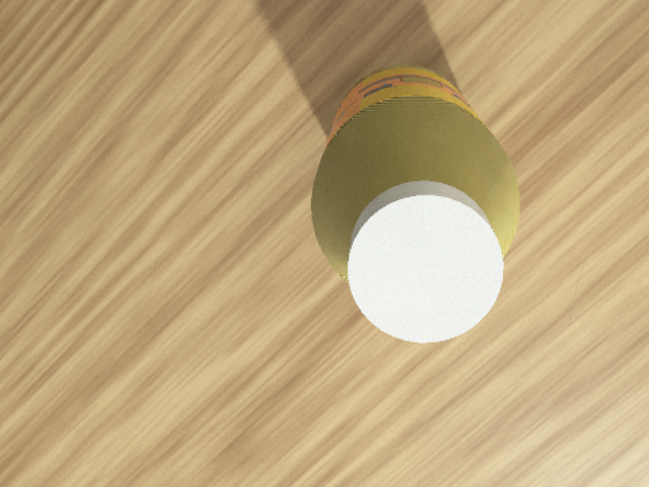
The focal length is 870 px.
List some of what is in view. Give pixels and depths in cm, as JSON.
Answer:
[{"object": "bottle", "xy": [418, 226], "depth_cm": 16.6}]

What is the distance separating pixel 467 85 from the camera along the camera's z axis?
321 millimetres

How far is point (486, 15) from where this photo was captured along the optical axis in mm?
314

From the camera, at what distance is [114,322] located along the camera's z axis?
0.356 metres

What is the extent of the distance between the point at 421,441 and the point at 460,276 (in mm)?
210

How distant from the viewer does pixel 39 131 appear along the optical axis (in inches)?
13.22

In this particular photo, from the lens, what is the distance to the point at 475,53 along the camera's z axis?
31.8 centimetres

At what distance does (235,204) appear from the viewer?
339mm

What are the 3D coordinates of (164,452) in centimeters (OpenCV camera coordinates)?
(-6.8, 8.9, 37.2)

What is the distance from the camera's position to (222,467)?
14.65 inches

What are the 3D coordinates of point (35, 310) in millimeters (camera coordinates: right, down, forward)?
(-118, 27, 357)

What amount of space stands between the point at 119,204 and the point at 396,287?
0.651 ft

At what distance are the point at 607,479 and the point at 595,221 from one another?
112 mm

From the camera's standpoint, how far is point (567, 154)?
12.84 inches
